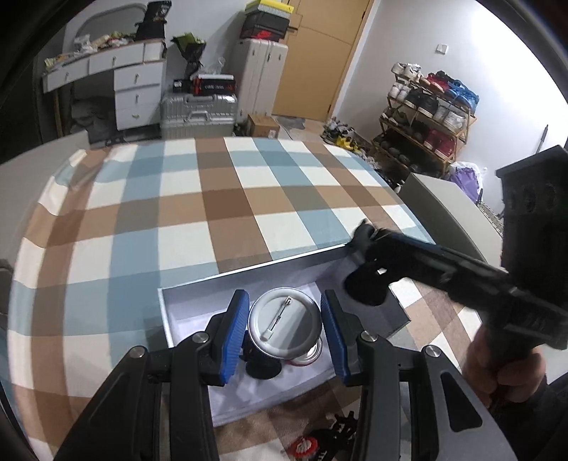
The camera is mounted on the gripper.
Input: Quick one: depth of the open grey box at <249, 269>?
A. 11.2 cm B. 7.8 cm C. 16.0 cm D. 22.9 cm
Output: C
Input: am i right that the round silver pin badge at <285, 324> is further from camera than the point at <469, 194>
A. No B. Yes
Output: A
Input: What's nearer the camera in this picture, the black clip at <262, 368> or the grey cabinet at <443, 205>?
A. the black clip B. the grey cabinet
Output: A
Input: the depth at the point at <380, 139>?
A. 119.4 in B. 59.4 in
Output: B
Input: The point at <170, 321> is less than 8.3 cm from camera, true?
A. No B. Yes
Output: A
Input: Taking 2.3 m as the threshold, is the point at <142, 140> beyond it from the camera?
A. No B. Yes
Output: A
